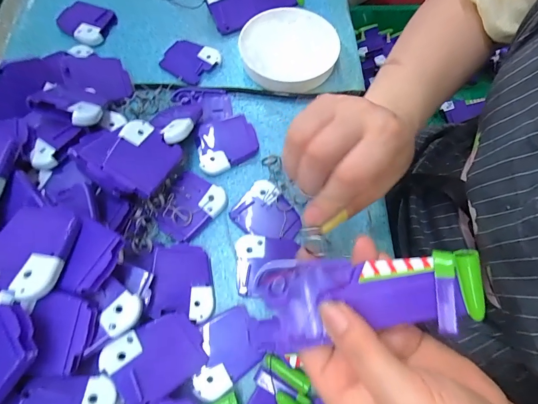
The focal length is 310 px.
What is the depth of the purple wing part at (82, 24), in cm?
37.4
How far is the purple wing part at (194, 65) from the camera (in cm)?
35.9
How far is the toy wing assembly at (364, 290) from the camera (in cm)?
18.5
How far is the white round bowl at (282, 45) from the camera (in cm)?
35.1
